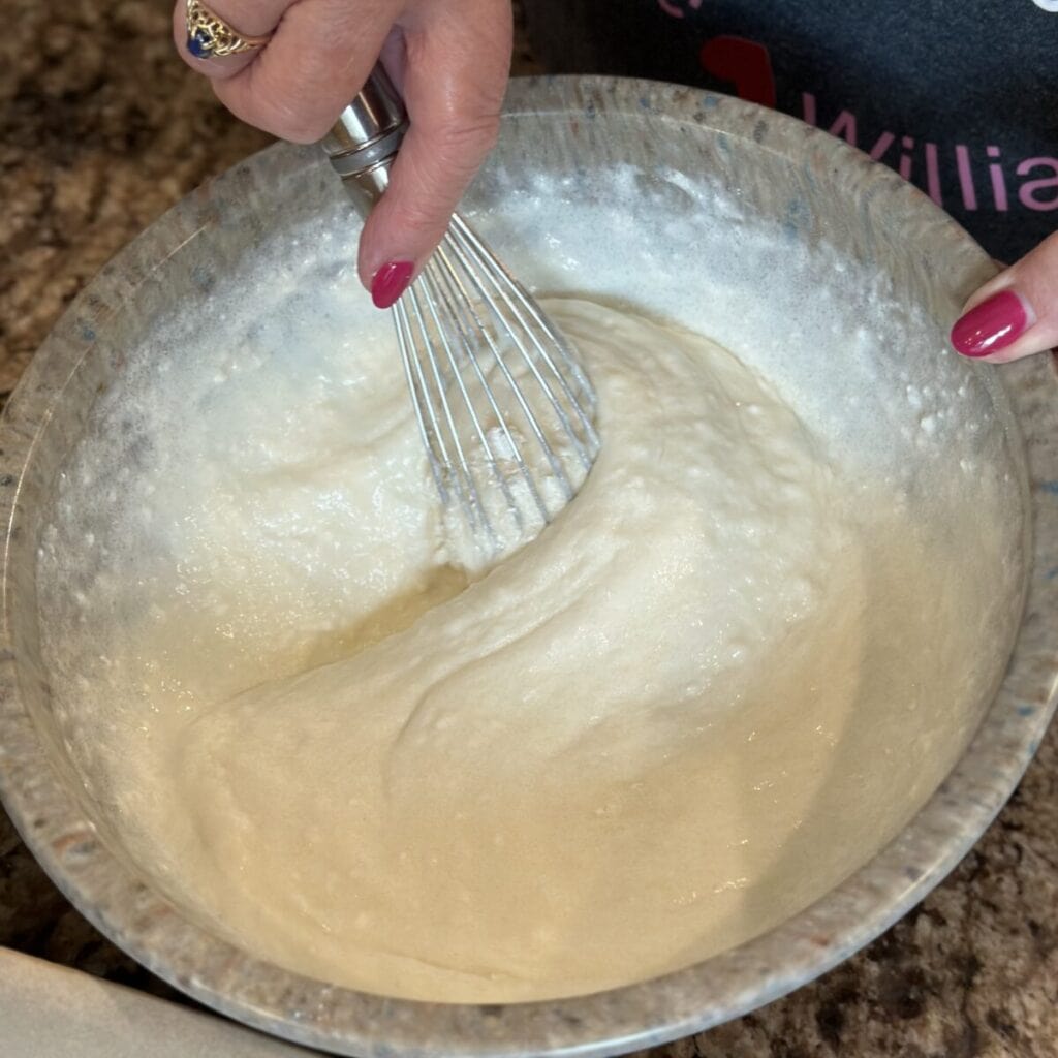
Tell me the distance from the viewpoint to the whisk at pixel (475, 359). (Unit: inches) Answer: 20.9 in
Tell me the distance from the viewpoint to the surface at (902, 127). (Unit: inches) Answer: 23.0 in
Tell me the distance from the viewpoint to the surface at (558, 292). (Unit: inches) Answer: 23.0 in
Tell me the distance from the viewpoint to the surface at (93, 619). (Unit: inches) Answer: 20.0 in
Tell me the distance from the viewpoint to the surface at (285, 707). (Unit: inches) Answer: 20.0 in
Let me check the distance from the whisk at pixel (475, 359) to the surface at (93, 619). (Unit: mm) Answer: 124 mm
